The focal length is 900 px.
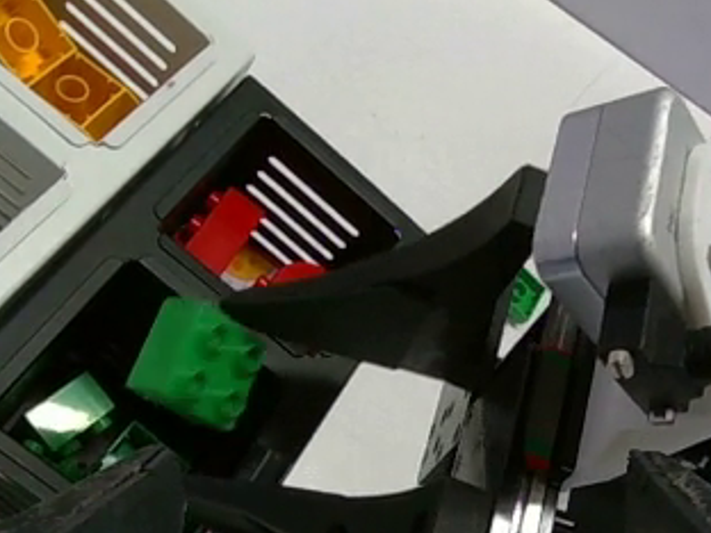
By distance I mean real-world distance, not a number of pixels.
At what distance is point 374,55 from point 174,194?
29.9 centimetres

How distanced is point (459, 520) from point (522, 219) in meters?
0.078

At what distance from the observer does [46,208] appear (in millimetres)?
317

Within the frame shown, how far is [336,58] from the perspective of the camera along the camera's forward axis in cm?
59.2

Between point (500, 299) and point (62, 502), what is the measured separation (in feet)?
0.542

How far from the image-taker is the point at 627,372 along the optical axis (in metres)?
0.164

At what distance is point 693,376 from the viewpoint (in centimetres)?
16.3

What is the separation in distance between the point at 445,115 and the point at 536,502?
452 mm

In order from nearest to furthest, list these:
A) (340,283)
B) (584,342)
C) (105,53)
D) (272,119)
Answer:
1. (584,342)
2. (340,283)
3. (272,119)
4. (105,53)

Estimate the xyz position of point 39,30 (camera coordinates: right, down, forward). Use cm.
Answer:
(-12.6, -9.3, 38.2)

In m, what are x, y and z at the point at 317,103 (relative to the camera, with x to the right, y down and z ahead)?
(-0.022, -0.099, 0.569)

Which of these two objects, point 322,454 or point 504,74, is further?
point 504,74

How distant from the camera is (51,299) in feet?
1.003

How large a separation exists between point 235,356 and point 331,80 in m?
0.315

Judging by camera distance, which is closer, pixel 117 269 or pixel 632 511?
pixel 632 511

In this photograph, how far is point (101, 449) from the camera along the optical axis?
15.19 inches

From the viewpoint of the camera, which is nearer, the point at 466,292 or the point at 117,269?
the point at 466,292

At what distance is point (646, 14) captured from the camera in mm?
715

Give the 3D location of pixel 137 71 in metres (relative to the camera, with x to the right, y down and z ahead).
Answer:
(-0.095, -0.085, 0.415)

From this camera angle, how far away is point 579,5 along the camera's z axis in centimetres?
72.4

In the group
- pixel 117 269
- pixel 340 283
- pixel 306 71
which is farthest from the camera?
pixel 306 71

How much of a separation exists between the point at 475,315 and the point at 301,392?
0.099m

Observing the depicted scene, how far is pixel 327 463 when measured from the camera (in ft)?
1.552
